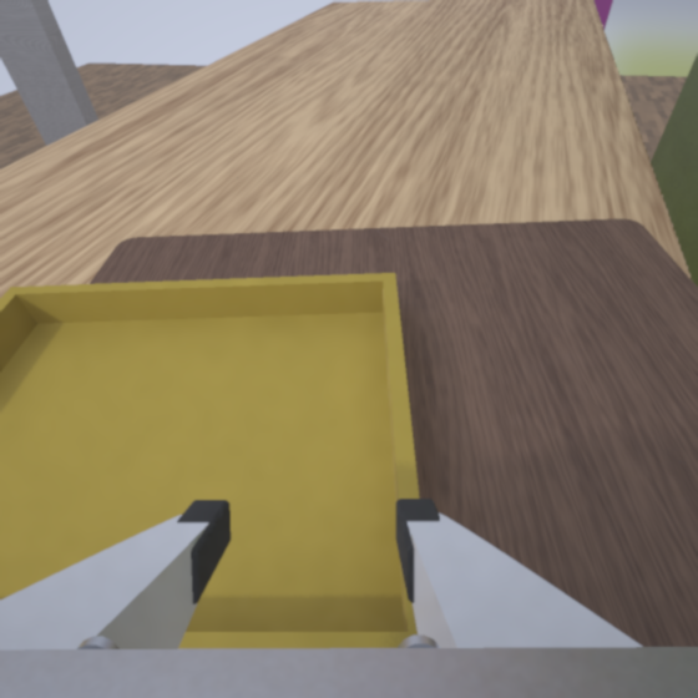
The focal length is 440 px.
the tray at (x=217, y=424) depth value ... 212 mm
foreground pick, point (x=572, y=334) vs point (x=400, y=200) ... Point (x=572, y=334)
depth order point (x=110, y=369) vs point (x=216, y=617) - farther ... Point (x=110, y=369)
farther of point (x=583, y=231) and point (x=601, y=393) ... Point (x=583, y=231)
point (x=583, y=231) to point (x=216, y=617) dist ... 326 mm
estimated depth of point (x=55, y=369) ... 244 mm
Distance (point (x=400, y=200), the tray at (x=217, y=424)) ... 249 mm
